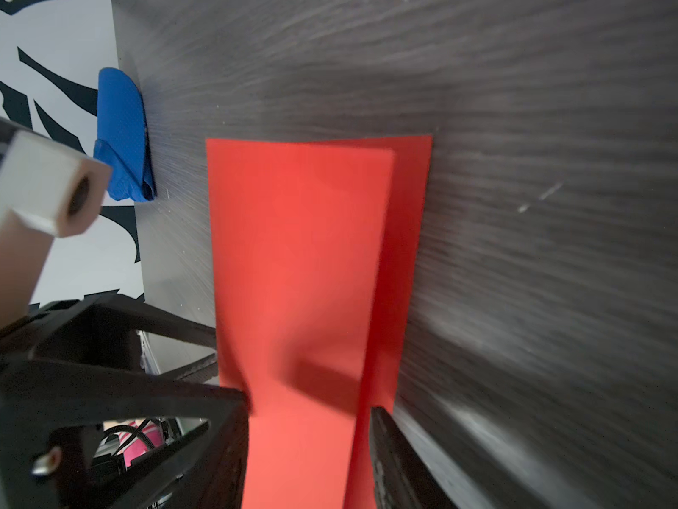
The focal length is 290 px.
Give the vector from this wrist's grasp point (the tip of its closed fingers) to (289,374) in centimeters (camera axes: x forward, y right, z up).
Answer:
(0.7, -0.7, 1.1)

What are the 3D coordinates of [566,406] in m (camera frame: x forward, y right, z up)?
(0.069, 0.051, -0.032)

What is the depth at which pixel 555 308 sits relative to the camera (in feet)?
0.224

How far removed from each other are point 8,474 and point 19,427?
0.038 feet

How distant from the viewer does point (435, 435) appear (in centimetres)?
9.4

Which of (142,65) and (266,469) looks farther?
(142,65)

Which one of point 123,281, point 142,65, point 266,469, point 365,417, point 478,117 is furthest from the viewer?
point 123,281

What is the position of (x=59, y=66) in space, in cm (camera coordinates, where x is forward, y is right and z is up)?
(41.0, -44.4, 28.0)

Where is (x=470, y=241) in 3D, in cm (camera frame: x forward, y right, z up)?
(7.9, 3.4, 0.3)

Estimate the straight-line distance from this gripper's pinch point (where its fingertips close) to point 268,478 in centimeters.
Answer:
5.1

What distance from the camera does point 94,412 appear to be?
0.284ft

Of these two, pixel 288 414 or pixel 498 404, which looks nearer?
pixel 498 404

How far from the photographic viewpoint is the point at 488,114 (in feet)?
0.235

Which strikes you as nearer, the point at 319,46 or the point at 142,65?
the point at 319,46

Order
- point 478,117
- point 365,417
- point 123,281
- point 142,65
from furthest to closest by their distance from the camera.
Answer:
1. point 123,281
2. point 142,65
3. point 365,417
4. point 478,117

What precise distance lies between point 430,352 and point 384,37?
0.090 meters

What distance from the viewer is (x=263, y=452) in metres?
0.118

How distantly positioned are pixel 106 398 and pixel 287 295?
0.231ft

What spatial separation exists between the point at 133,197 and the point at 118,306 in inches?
9.60

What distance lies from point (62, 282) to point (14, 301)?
0.556 metres

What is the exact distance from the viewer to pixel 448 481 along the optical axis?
0.093 meters

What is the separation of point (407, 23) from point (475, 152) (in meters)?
0.040

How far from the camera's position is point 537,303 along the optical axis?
0.070 m

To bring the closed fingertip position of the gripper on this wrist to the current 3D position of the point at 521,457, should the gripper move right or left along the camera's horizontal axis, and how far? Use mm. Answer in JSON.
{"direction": "right", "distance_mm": 57}

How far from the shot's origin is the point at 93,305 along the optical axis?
138 millimetres

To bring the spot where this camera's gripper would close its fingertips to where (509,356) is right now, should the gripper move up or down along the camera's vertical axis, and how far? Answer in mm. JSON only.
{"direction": "up", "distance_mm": 27}

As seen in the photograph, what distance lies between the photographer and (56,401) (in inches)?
3.15
